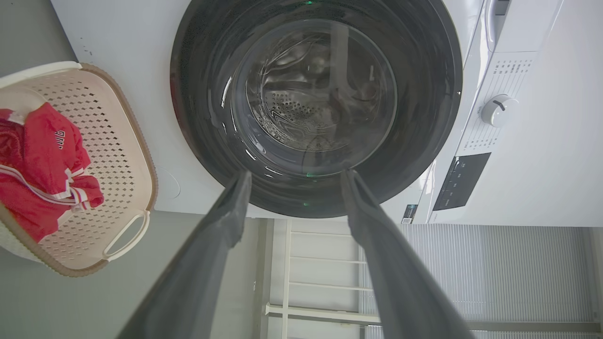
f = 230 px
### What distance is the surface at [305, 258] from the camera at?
82.9 in

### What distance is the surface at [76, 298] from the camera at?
18.3 in

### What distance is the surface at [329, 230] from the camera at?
83.4 in

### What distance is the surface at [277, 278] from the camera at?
82.4 in

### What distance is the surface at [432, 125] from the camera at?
15.8 in

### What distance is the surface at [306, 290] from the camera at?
80.4 in

